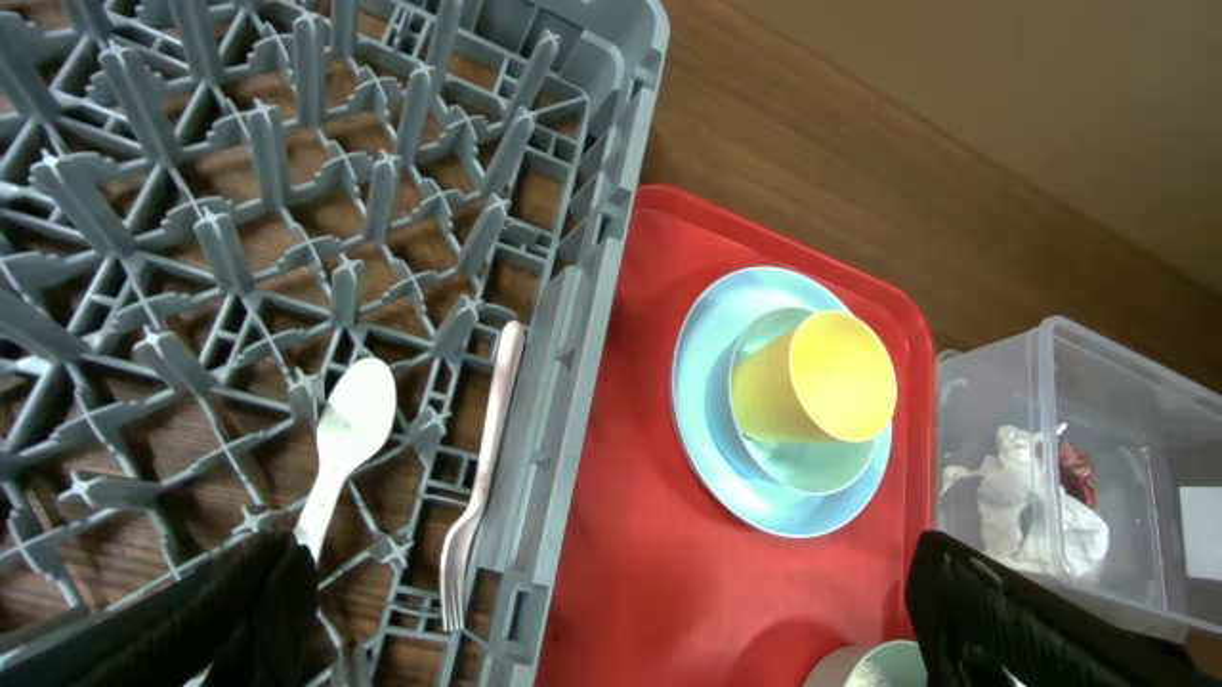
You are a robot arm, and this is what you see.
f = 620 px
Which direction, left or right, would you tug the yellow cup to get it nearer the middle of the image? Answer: left
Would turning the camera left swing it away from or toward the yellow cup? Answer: away from
